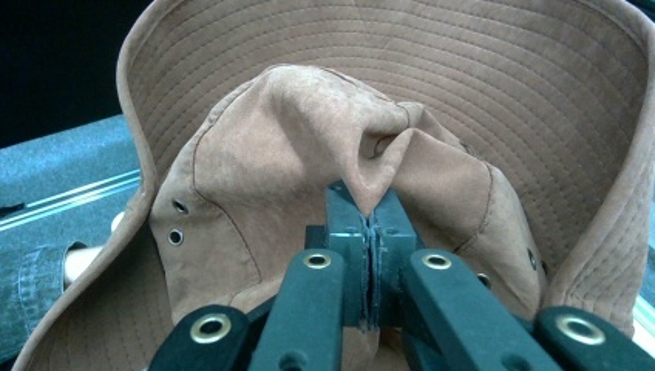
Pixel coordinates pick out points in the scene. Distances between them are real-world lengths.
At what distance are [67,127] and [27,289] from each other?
1.24 meters

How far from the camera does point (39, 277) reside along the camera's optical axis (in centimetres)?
34.2

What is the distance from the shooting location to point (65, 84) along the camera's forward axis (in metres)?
1.16

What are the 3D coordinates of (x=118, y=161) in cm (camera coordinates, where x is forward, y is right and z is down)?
(135.1, -84.5, -9.5)

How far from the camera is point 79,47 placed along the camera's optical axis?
3.550 ft

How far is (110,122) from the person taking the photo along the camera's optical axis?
1.48 meters

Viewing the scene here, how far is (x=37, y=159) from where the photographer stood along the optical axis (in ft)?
4.38

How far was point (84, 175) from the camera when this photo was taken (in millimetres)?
1300

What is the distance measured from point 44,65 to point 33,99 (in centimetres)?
15.5

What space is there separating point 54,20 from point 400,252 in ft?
4.42

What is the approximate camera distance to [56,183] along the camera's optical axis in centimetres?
126.9

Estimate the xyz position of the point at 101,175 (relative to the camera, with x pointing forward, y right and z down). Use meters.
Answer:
(1.304, -0.883, -0.038)

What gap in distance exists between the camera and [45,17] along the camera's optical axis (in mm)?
988

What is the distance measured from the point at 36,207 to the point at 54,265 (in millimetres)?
1136

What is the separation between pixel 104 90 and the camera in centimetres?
123.1

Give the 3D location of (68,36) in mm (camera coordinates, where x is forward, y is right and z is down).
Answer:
(1047, -811, -468)

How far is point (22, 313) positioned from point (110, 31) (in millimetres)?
1049
